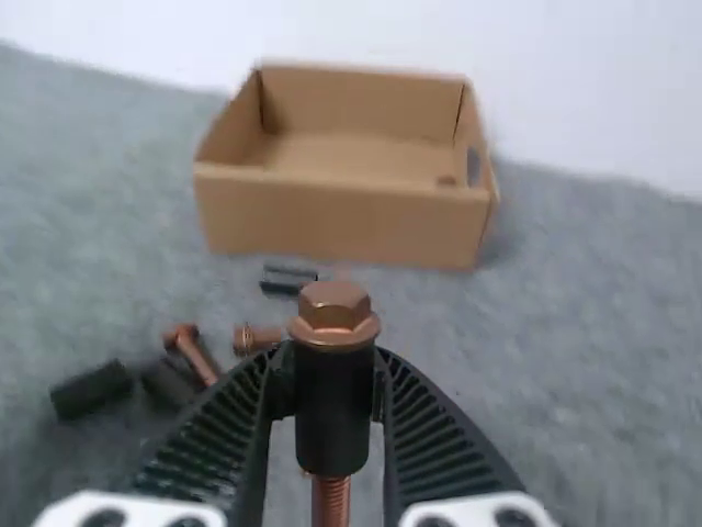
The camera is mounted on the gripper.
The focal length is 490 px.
**In this picture, how far from the camera is the copper bolt seen at (335, 313)? Report lengths in inches. Reply in plain English.**
The copper bolt seen at (335, 313) lies at roughly 4.2 inches from the camera.

**The surface at (193, 21) — depth? Report lengths in inches. Reply in plain English.**
The picture puts the surface at (193, 21) at a depth of 19.5 inches.

**Give an estimate of the distance between the copper bolt seen at (335, 313) and the surface at (478, 281). Report lengths in inches. Reply in plain English.**
The copper bolt seen at (335, 313) and the surface at (478, 281) sit about 9.8 inches from each other.

**The surface at (226, 180) is how far from the camera? Report lengths in inches. Reply in plain English.**
Judging by eye, the surface at (226, 180) is 12.0 inches from the camera.

**Guess how far the surface at (478, 281) is from the lens. Report lengths in inches. Reply in plain English.**
The camera is separated from the surface at (478, 281) by 13.4 inches.

**How far away from the viewer does the surface at (684, 399) sit? Report lengths in inches. Reply in plain English.**
Looking through the camera, the surface at (684, 399) is about 11.0 inches away.

**I'm wondering how far the surface at (577, 113) is from the surface at (26, 87). Report lengths in inches. Reply in plain English.**
Measured point to point, the surface at (26, 87) and the surface at (577, 113) are 21.5 inches apart.

**distance the surface at (684, 399) and the surface at (226, 180)
Report lengths in inches. Reply in plain English.**
From the surface at (684, 399) to the surface at (226, 180) it is 11.6 inches.

